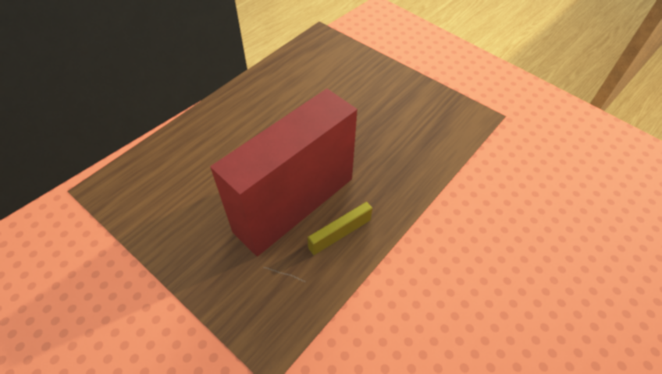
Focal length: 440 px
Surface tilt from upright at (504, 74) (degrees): 90
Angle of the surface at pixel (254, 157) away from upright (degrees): 90
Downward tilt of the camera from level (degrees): 54
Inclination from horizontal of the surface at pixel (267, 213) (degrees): 90
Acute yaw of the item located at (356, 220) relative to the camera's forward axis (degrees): 54
